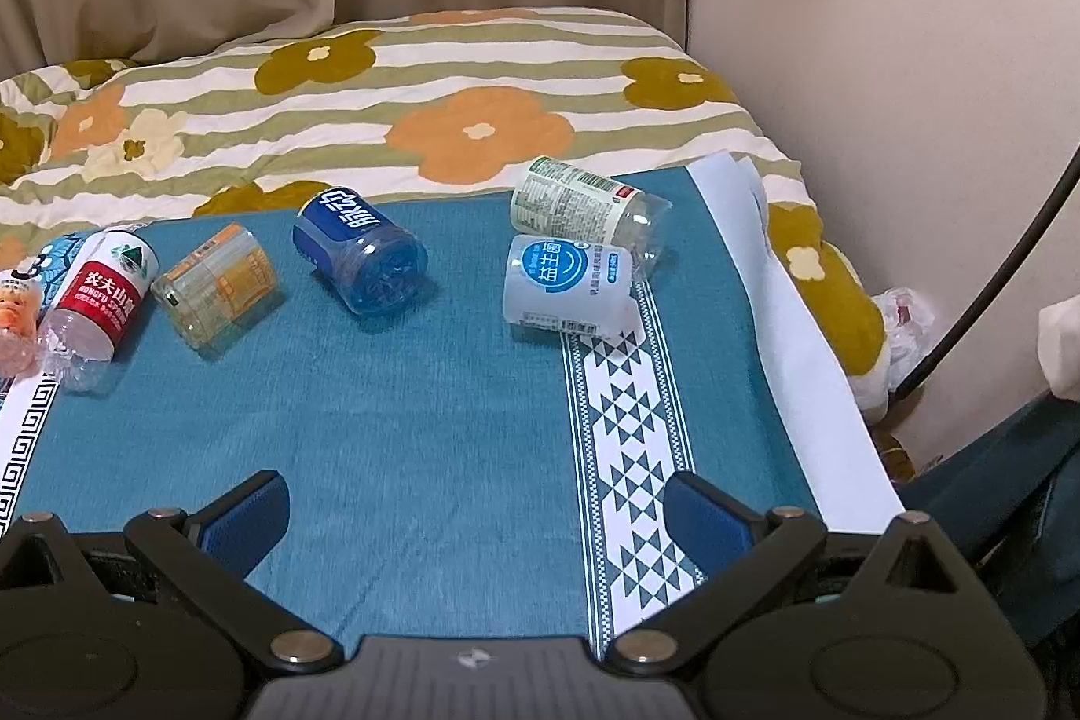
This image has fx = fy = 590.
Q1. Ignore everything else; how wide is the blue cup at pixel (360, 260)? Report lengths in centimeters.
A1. approx. 6.0 cm

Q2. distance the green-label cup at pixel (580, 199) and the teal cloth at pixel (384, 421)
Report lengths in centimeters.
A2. approx. 19.5 cm

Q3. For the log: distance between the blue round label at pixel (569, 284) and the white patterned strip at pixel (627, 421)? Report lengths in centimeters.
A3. approx. 8.8 cm

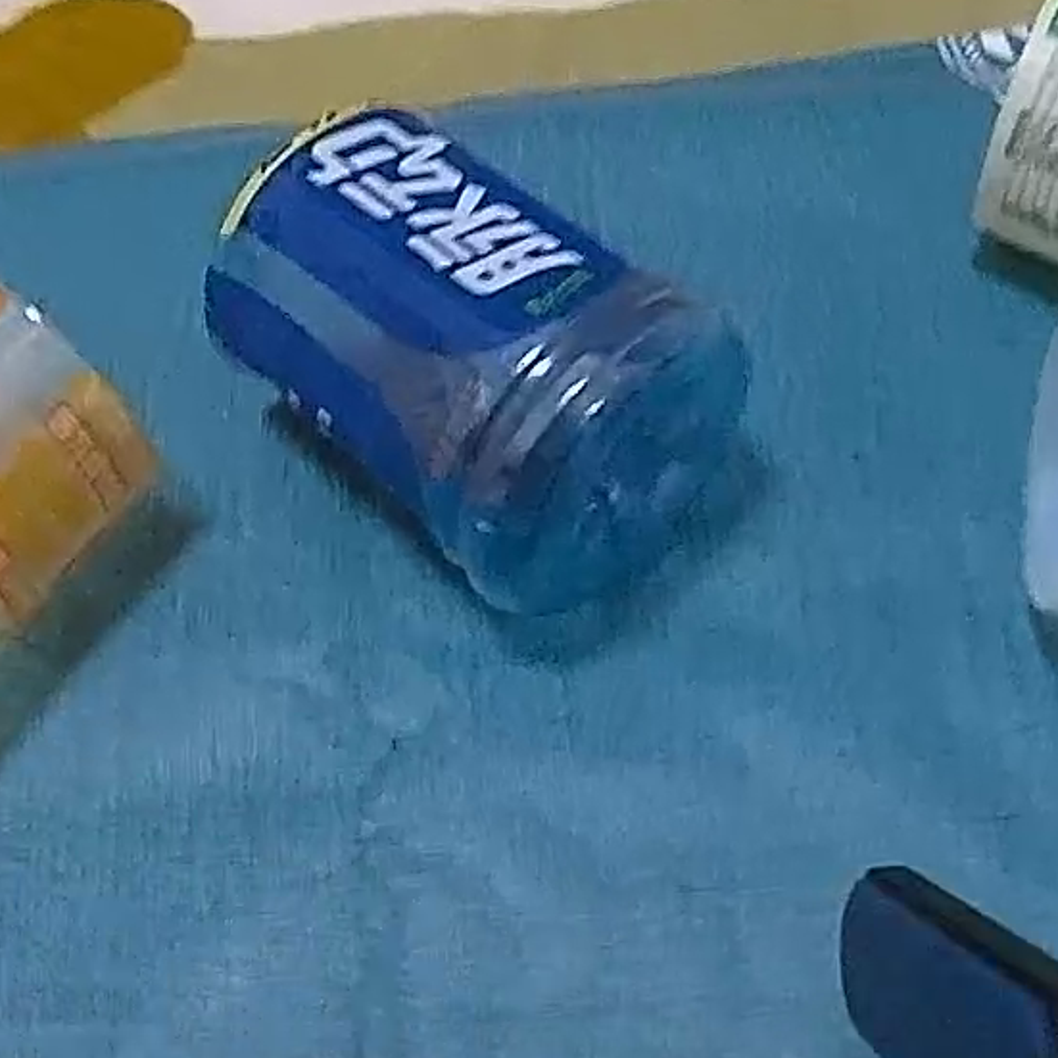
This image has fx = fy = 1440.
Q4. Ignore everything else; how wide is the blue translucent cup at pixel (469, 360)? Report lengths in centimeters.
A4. approx. 5.9 cm

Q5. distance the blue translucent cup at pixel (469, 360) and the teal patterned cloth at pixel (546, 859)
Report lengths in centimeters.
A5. approx. 8.8 cm

